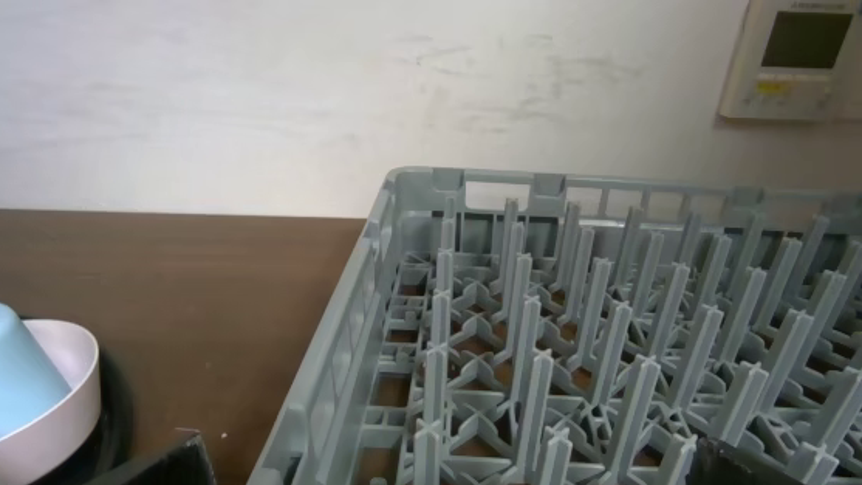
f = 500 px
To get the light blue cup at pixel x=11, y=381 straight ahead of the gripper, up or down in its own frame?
It's down in the gripper's frame.

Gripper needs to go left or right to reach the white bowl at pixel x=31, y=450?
Should be left.

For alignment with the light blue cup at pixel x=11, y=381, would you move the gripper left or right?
Left, as far as I can tell.

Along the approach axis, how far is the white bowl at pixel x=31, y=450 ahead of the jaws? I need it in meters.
Approx. 0.128 m.

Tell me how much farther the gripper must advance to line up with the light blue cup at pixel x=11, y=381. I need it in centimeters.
14.0 cm ahead.

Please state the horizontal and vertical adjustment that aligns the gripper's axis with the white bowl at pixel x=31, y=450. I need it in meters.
The gripper should go 0.222 m to the left and 0.122 m down.

